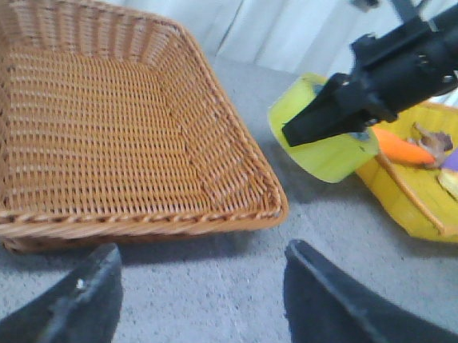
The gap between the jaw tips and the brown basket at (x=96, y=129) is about 29.6 centimetres.
